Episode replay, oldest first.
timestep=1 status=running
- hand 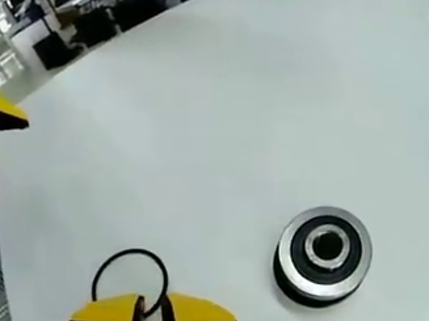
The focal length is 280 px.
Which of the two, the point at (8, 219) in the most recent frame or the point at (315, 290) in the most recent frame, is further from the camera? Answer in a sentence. Between the point at (8, 219) in the most recent frame and the point at (315, 290) in the most recent frame, the object deeper in the scene is the point at (8, 219) in the most recent frame.
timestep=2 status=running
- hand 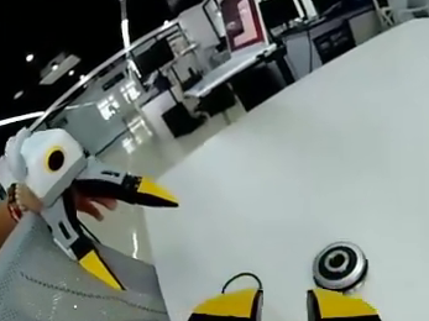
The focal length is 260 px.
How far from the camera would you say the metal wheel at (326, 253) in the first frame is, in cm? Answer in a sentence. Measured from the camera, the metal wheel at (326, 253) in the first frame is 10.3 centimeters away.
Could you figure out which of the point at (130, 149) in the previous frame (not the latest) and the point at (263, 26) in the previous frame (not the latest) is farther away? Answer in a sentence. Between the point at (130, 149) in the previous frame (not the latest) and the point at (263, 26) in the previous frame (not the latest), the object deeper in the scene is the point at (263, 26) in the previous frame (not the latest).
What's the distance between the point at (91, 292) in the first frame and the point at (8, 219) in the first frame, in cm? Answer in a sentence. The direct distance between the point at (91, 292) in the first frame and the point at (8, 219) in the first frame works out to 12.4 centimeters.
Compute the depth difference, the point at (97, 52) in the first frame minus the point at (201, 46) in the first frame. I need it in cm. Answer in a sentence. Seen from the camera, the point at (97, 52) in the first frame lies further off than the point at (201, 46) in the first frame by about 11.4 centimeters.
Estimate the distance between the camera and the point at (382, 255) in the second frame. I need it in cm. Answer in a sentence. The point at (382, 255) in the second frame lies at roughly 16.6 centimeters from the camera.
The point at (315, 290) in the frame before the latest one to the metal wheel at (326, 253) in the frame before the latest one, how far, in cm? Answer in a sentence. The estimated distance from the metal wheel at (326, 253) in the frame before the latest one to the point at (315, 290) in the frame before the latest one is 1.5 centimeters.
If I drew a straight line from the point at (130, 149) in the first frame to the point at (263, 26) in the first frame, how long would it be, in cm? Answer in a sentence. The point at (263, 26) in the first frame lies at a distance from the point at (130, 149) in the first frame of about 24.1 centimeters.
